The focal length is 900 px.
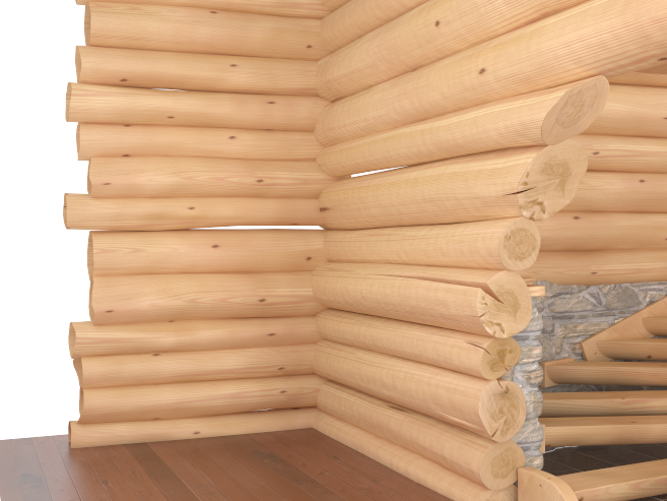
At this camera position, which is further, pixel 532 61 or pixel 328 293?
pixel 328 293

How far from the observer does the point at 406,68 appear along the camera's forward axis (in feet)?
24.0

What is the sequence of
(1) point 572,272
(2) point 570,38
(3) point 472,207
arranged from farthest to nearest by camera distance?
(1) point 572,272 → (3) point 472,207 → (2) point 570,38

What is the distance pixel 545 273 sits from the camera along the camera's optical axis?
305 inches

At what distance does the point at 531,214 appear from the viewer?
5957 millimetres

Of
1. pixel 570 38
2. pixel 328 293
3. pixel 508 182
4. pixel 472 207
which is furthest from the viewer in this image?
pixel 328 293

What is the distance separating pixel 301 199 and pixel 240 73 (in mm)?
1354

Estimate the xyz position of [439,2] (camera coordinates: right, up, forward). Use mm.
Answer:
(762, 1790, 6558)

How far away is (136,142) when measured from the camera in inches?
324

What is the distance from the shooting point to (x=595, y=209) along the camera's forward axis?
7.96 m

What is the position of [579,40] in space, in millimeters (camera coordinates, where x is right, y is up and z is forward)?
(1368, 1170, 5069)

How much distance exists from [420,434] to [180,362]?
8.58ft

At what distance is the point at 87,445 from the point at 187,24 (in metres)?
3.96

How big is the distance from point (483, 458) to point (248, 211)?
366cm

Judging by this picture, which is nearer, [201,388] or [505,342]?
[505,342]

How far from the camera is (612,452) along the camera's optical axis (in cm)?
774

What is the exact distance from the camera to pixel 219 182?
27.9 feet

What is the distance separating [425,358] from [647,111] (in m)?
3.14

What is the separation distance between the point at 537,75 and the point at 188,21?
396 cm

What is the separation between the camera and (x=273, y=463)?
24.4ft

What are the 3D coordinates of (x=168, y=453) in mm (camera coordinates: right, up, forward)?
(-1453, -1782, 7842)

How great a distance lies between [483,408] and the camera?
602 cm
